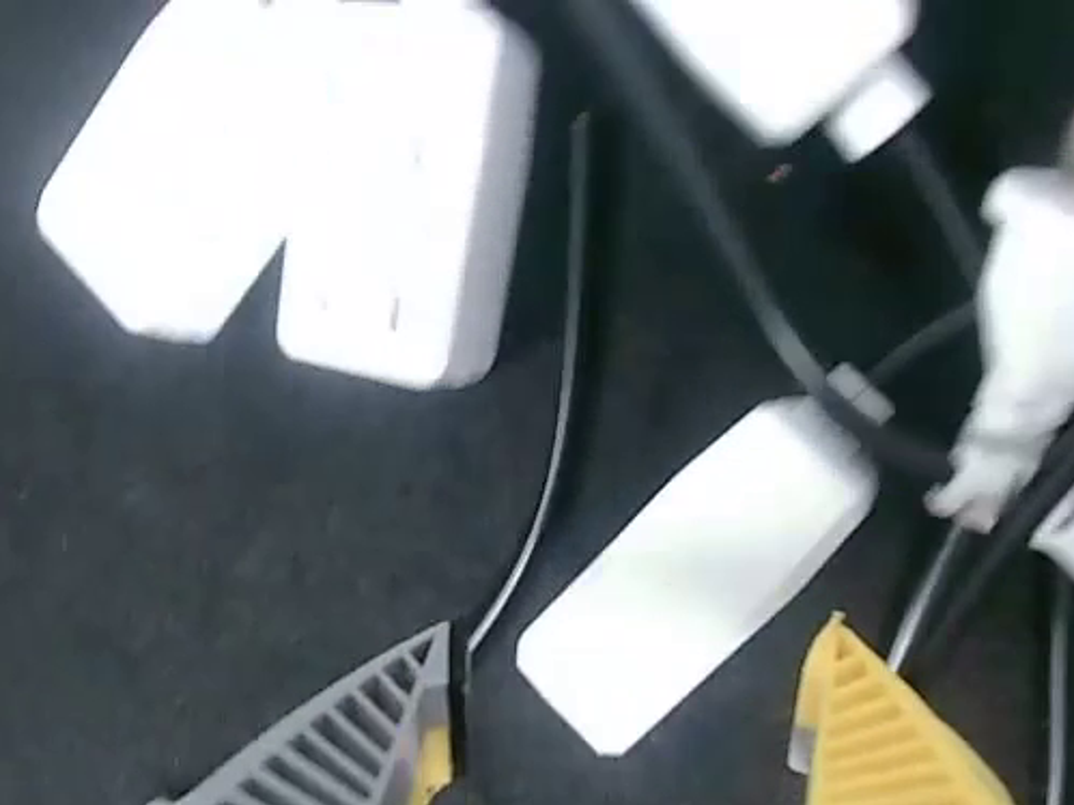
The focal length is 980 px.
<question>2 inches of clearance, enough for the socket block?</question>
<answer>Yes</answer>
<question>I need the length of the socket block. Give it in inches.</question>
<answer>2.1 inches</answer>
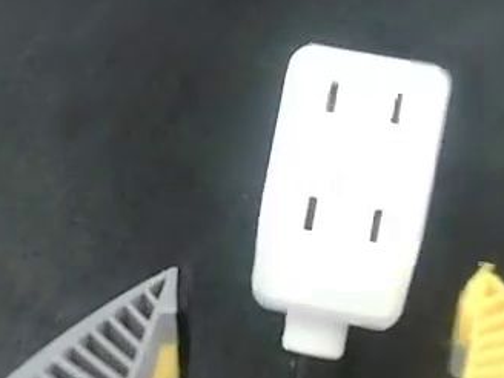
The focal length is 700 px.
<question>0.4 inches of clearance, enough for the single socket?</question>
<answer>No</answer>
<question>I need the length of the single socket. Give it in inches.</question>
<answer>2.1 inches</answer>
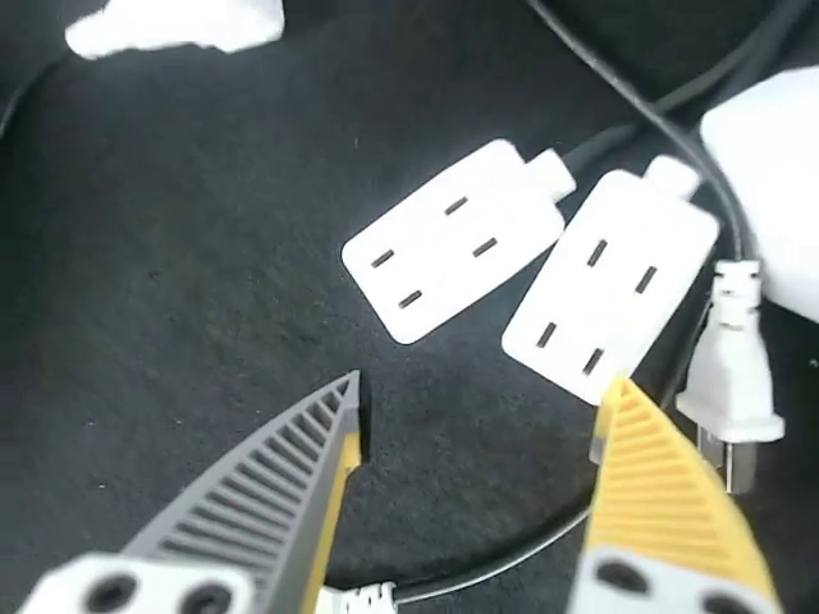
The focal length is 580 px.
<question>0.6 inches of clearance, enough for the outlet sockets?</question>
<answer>No</answer>
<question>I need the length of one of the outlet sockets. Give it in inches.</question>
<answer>2.1 inches</answer>
